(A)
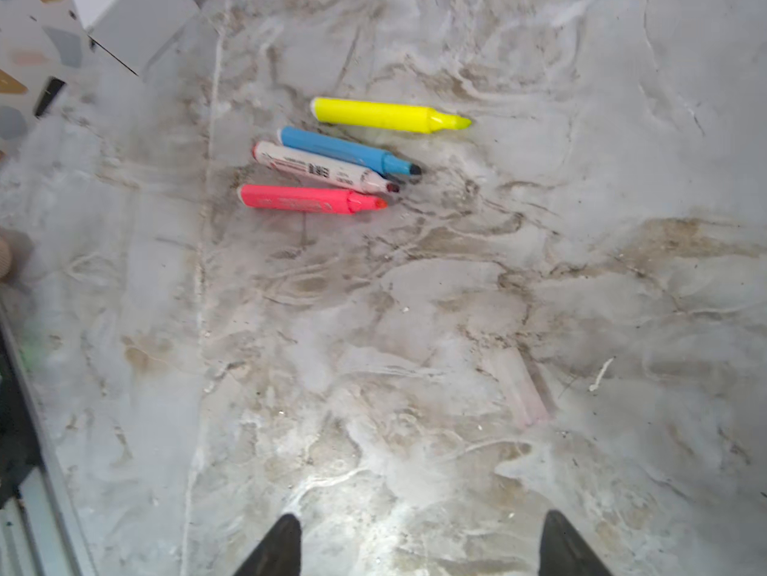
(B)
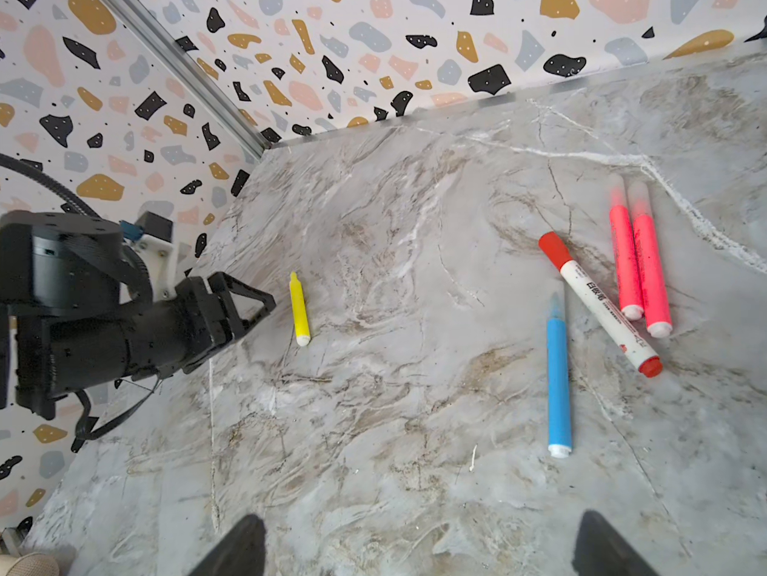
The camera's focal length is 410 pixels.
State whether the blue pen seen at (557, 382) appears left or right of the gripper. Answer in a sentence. To center on the blue pen seen at (557, 382), the arm must translate right.
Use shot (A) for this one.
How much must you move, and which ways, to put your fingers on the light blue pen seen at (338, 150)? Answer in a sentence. I can touch the light blue pen seen at (338, 150) with my fingertips by moving 2.3 inches left, 2.0 inches up and 8.9 inches forward.
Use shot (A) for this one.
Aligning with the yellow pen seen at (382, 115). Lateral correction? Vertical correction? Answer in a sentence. Aligning the claw with the yellow pen seen at (382, 115) in the end effector's frame takes 1.1 inches left and 2.8 inches up.
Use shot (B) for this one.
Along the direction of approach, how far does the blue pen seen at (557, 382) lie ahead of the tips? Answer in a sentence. The approach-axis offset between the TCP and the blue pen seen at (557, 382) is 7.2 inches.
